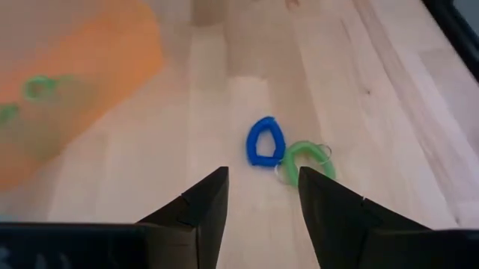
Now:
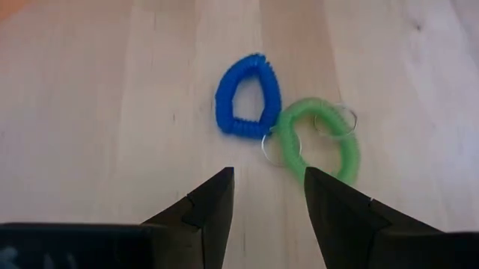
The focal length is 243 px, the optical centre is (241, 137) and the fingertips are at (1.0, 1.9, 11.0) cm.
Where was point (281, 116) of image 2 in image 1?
[285, 152]
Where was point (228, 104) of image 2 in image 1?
[253, 148]
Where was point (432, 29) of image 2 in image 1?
[377, 93]
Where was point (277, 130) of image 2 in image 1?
[284, 161]
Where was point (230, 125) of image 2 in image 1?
[255, 159]
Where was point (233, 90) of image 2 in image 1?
[256, 139]
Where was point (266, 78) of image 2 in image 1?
[275, 130]
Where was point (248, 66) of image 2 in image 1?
[263, 124]
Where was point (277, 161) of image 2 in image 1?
[285, 181]
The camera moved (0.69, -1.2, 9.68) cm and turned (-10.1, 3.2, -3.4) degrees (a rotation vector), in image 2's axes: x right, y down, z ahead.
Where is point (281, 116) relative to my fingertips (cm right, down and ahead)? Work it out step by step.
Same point in image 1: (285, 152)
Lens distortion: small, but there's too little parallax to triangulate reliably
Depth by eye ≈ 14.1 cm
Right of the camera = (x − centre x) × depth / focal length = (281 − 241) × 14.1 / 243 = 2.3 cm
Down from the camera = (y − centre y) × depth / focal length = (116 − 137) × 14.1 / 243 = -1.2 cm
Offset = (right, down, depth) − fingertips = (2.3, -1.2, 14.1) − (1.0, 1.9, 11.0) = (1.3, -3.1, 3.1) cm
If I closed now, would that point be between the fingertips? no
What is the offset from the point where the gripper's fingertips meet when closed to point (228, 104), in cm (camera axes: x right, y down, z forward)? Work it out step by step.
Same point in image 1: (253, 148)
Lens distortion: small, but there's too little parallax to triangulate reliably
Depth by eye ≈ 14.1 cm
Right of the camera = (x − centre x) × depth / focal length = (228 − 241) × 14.1 / 243 = -0.8 cm
Down from the camera = (y − centre y) × depth / focal length = (104 − 137) × 14.1 / 243 = -1.9 cm
Offset = (right, down, depth) − fingertips = (-0.8, -1.9, 14.1) − (1.0, 1.9, 11.0) = (-1.8, -3.8, 3.1) cm
If I closed now, would that point be between the fingertips? no
